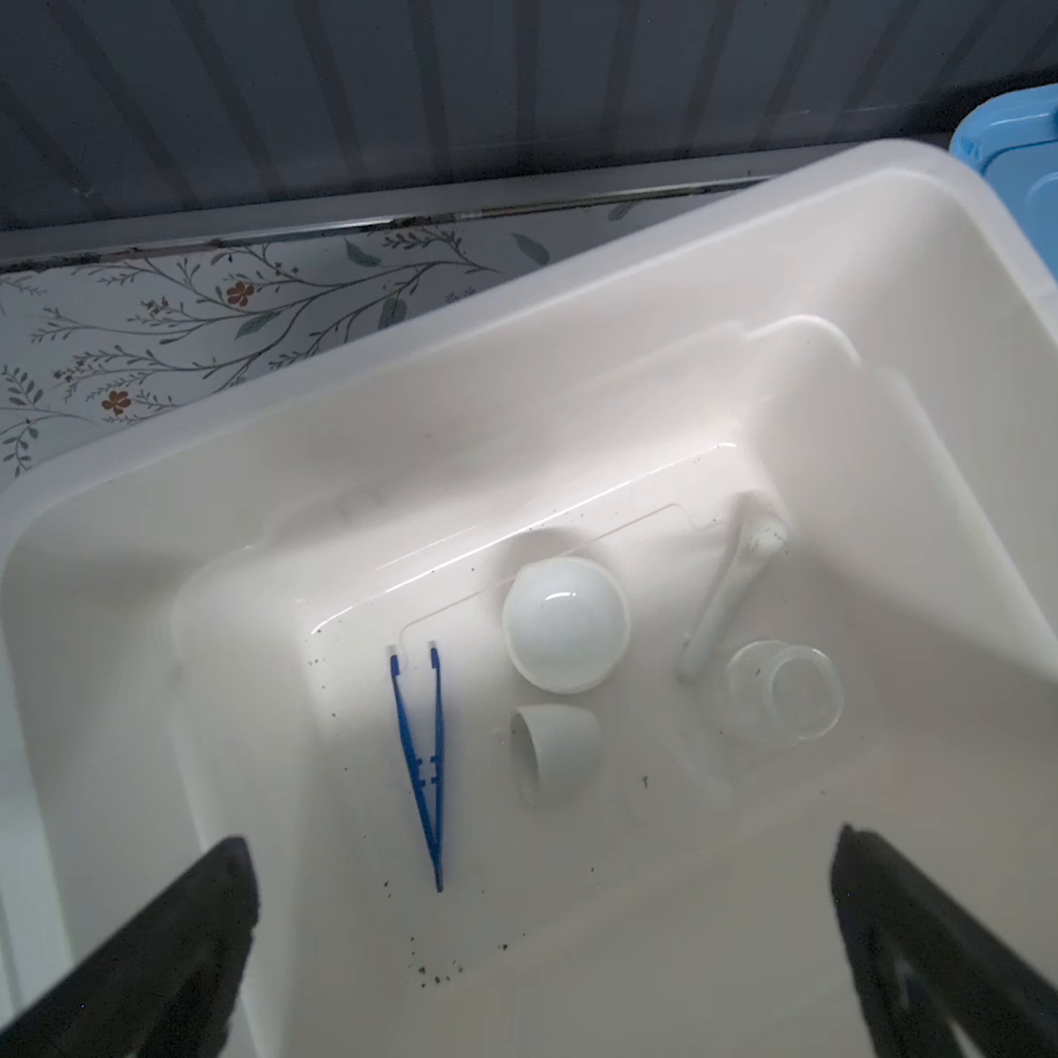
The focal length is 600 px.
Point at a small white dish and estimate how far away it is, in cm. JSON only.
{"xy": [565, 604], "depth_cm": 31.7}
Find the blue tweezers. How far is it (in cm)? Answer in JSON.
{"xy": [413, 762], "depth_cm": 30.4}
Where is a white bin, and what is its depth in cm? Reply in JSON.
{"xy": [830, 346], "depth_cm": 25.8}
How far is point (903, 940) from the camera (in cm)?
7.8
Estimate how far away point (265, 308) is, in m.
0.36
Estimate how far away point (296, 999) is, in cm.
20.0
